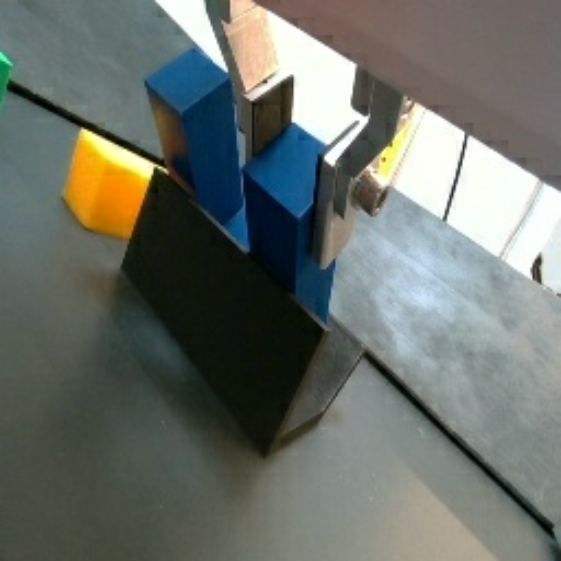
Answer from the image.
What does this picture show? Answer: A metal gripper reaches down to a blue piece with two upright posts, which sits behind a slanted black panel on a dark tabletop, with a yellow block nearby.
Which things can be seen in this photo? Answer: In view are a metal gripper, a blue piece with two posts, a black angular holder, a yellow block, a bit of a green object and a dark table.
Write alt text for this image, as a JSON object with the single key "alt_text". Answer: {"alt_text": "Metal gripper fingers at a blue two-post piece in a black angular holder on a dark table, beside a yellow block"}
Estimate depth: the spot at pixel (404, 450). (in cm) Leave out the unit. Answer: 23.4
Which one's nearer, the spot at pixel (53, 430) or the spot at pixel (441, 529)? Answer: spot at pixel (53, 430)
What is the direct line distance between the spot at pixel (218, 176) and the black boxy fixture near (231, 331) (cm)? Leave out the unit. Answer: 6.6
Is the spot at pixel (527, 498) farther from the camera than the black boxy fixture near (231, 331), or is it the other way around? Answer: spot at pixel (527, 498)
